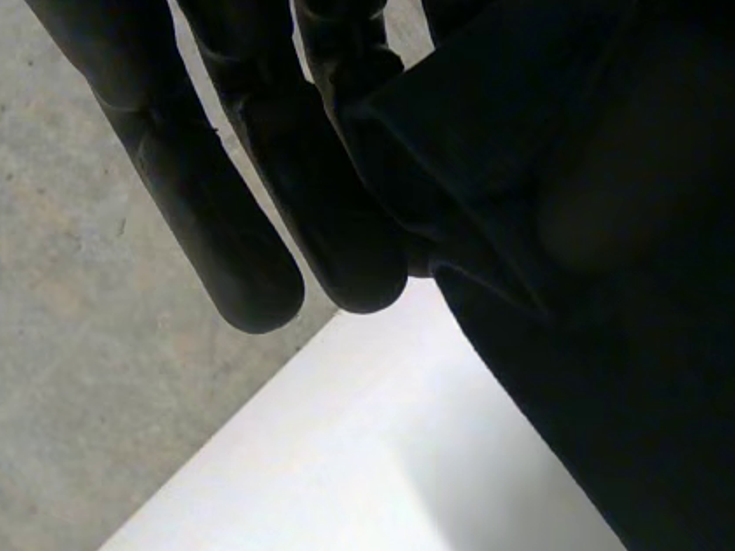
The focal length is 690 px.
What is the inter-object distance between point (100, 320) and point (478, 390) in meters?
0.330

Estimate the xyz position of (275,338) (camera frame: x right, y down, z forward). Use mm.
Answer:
(-69, 49, 533)

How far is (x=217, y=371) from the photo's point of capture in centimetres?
53.0

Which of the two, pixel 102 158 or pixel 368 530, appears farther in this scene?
pixel 102 158

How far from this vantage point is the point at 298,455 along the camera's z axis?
369 mm

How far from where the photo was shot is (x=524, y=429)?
0.232m

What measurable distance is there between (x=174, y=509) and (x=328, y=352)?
14.6cm

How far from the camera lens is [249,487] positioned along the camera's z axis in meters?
0.390

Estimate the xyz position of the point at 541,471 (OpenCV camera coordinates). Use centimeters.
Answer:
(5.4, 6.1, 20.7)

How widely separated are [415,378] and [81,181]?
292mm

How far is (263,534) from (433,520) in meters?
0.125

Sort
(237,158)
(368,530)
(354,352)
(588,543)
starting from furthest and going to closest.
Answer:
1. (237,158)
2. (354,352)
3. (368,530)
4. (588,543)

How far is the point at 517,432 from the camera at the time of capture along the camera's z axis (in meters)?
0.232

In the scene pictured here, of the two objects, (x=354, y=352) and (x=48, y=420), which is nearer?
(x=354, y=352)

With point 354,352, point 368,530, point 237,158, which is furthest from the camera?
point 237,158

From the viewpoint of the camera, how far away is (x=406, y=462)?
0.275 m

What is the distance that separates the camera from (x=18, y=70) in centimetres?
47.4

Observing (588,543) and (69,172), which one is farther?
(69,172)

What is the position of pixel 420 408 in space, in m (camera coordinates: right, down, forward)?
(0.024, 0.059, 0.303)

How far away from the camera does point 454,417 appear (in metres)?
0.274

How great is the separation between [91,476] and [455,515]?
15.35 inches

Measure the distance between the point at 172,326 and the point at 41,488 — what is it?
15.5cm

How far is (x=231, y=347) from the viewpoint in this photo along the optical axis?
529 millimetres
